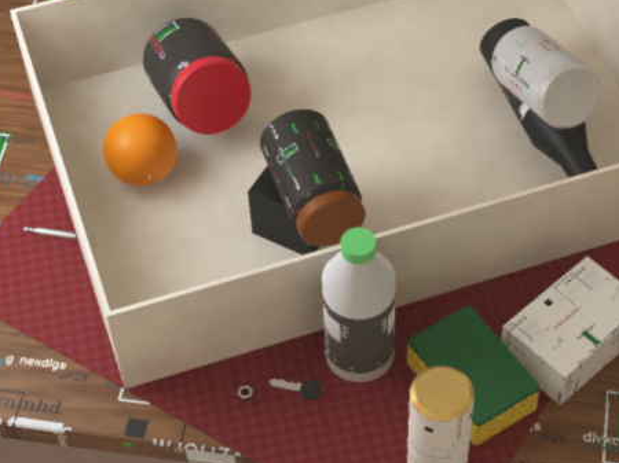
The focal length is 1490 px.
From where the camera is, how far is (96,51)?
1601 millimetres

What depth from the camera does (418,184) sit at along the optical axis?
1.520 meters

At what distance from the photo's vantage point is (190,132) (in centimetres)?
157.4

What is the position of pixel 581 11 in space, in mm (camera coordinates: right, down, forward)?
(300, -243, 1640)

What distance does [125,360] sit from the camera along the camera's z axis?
1352 millimetres

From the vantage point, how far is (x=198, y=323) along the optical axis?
134.5 cm

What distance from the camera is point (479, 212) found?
4.448 ft

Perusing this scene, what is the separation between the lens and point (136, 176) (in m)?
1.491

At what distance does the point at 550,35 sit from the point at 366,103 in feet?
0.748

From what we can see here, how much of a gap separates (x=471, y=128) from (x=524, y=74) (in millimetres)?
149

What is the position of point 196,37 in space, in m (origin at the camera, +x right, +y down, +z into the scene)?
(-0.115, -0.196, 1.517)

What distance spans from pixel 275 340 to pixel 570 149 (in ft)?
1.166

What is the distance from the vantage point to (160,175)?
4.927ft

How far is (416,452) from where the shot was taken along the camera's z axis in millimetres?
1266

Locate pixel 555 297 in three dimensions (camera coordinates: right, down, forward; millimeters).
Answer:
(228, 61, 1372)
